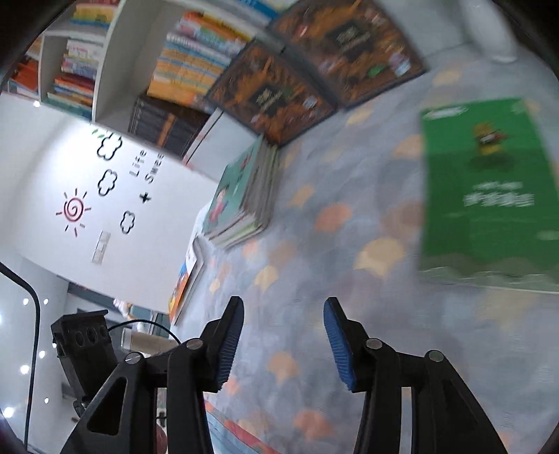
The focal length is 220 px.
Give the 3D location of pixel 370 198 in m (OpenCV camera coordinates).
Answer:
(0.107, -0.059, 0.242)

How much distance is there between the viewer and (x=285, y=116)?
406 mm

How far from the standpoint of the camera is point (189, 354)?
0.068 metres

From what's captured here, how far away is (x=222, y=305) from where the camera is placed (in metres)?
0.426

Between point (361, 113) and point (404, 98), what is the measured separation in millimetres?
88

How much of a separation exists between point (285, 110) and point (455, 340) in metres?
0.475

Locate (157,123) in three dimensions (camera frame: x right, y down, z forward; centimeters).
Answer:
(-36.2, -36.0, 47.2)

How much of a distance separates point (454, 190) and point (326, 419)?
0.272 metres

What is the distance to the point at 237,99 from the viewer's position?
377mm

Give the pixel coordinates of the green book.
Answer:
(486, 196)

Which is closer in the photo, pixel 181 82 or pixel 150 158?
pixel 181 82

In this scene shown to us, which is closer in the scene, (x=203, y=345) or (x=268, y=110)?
(x=203, y=345)

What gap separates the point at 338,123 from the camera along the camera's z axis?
35.3 centimetres

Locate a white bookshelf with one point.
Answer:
(105, 70)

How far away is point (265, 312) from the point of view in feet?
1.047

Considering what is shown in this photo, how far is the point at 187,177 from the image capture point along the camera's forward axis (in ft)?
5.775

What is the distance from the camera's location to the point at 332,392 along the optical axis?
0.188 m

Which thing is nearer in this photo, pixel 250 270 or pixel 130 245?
pixel 250 270

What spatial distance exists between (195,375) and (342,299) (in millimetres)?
193
